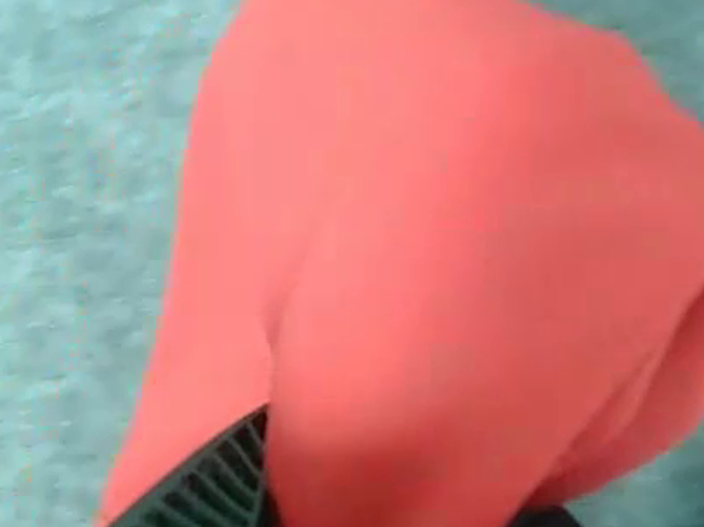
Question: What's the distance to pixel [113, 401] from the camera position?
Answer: 24 cm

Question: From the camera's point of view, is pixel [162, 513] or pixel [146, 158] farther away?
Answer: Pixel [146, 158]

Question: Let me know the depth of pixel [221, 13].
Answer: 25 cm

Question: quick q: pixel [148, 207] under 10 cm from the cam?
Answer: No

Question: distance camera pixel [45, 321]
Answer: 25 cm

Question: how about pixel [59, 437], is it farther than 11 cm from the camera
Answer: Yes

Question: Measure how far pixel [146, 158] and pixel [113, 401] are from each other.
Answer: 8 cm

